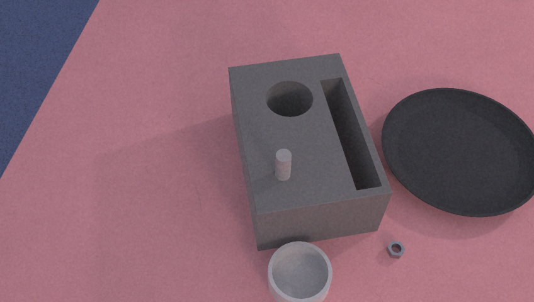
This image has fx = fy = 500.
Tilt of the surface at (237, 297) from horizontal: 0°
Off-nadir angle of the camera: 35°
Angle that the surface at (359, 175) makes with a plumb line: 0°
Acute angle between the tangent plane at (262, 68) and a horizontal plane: 0°
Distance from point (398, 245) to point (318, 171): 100 mm
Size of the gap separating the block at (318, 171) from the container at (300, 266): 6 mm
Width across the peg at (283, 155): 12 mm
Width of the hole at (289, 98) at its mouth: 42 mm
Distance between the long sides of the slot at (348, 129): 21 mm
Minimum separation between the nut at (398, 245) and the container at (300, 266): 55 mm
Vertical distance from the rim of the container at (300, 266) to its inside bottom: 16 mm
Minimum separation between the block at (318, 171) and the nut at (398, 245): 16 mm
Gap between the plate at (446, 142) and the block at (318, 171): 25 mm
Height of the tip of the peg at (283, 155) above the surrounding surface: 27 mm
